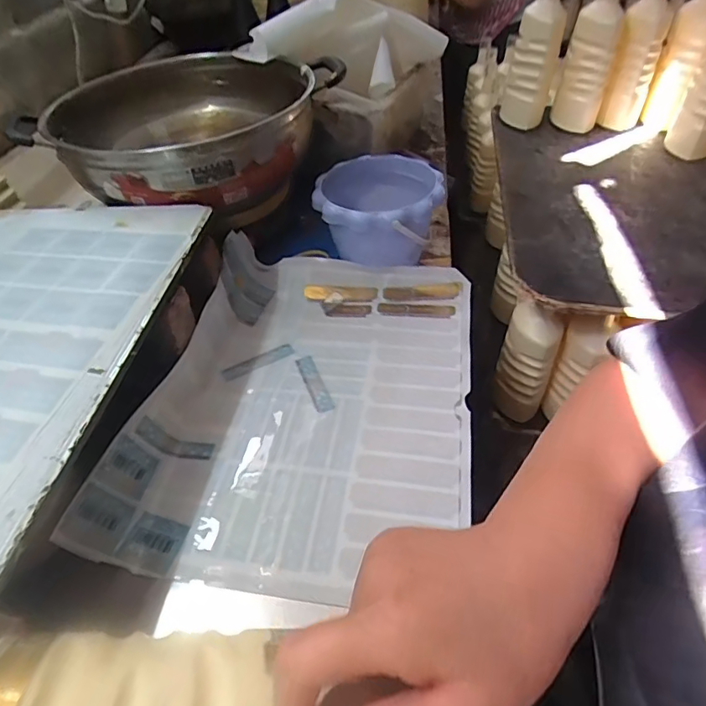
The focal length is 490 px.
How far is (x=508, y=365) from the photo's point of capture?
0.745 m

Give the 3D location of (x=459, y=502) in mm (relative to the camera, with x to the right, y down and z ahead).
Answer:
(93, 130, 429)

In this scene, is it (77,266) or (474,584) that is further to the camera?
(77,266)

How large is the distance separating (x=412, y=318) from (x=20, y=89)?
1115 millimetres

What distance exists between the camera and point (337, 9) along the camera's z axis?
657 millimetres

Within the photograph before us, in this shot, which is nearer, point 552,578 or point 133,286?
point 552,578

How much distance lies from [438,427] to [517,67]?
768 millimetres

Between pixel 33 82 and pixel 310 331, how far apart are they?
1.023m

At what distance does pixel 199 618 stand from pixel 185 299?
28.3cm

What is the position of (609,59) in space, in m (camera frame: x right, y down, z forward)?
(0.445, -0.509, 0.859)

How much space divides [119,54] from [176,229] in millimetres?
804

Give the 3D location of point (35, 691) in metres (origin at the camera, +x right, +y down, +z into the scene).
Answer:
(-0.134, 0.143, 0.209)

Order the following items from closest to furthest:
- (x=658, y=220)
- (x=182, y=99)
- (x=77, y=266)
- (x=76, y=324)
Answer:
(x=76, y=324), (x=77, y=266), (x=658, y=220), (x=182, y=99)

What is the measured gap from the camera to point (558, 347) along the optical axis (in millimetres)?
670

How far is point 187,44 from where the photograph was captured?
1.511 metres

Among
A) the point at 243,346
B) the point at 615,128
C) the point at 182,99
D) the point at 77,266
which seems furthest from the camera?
the point at 615,128

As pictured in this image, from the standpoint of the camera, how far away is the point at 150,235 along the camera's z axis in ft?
1.692

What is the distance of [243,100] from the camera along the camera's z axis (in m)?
0.734

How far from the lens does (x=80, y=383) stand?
38.2 cm

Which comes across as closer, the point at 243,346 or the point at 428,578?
the point at 428,578

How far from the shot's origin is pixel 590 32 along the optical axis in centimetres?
83.3

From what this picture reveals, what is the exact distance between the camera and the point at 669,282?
1.939 ft
